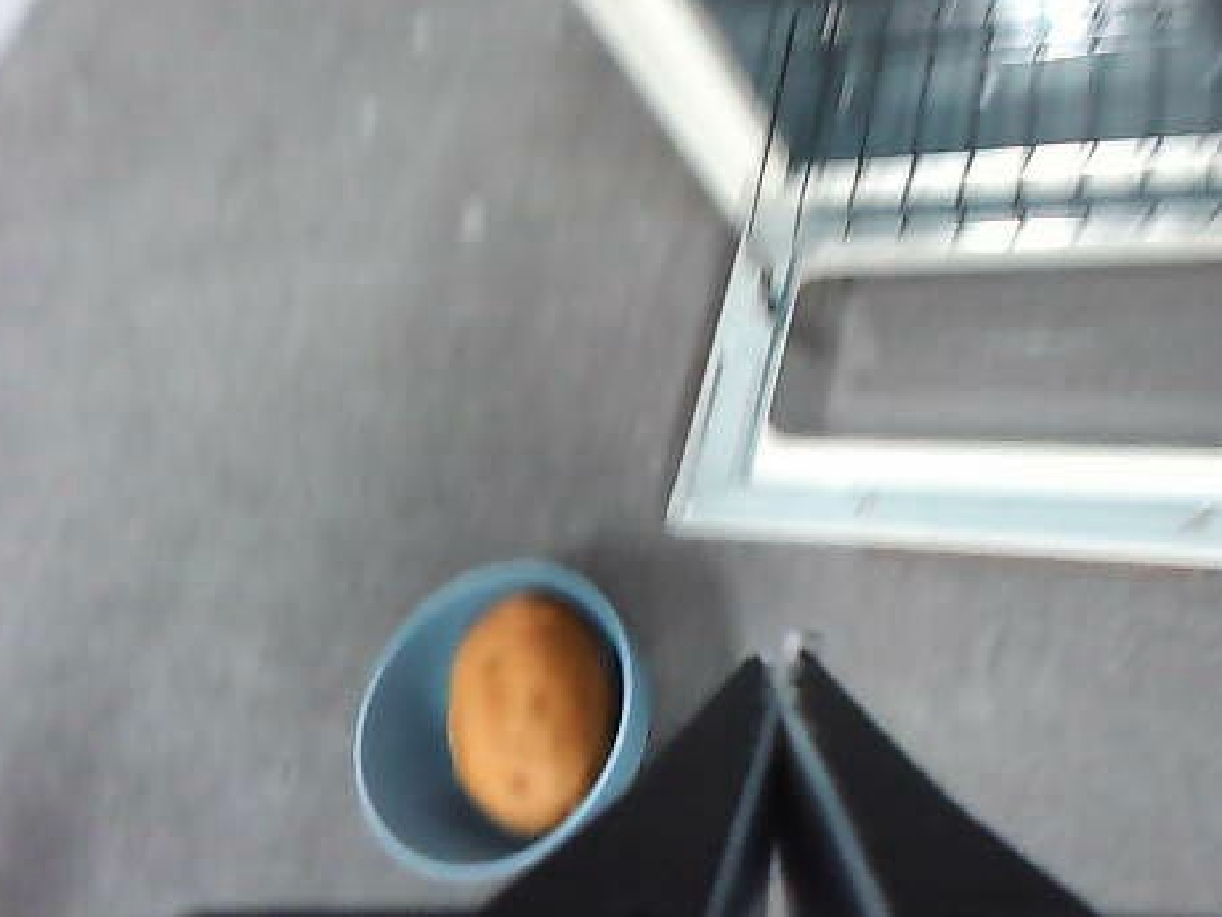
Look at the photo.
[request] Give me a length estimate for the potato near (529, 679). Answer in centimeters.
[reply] 9.2cm
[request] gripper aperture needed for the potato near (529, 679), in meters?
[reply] 0.063m
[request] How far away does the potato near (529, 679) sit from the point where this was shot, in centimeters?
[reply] 45.6cm
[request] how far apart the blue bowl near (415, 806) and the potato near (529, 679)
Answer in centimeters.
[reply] 7.2cm
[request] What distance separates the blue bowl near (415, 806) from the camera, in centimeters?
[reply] 47.0cm
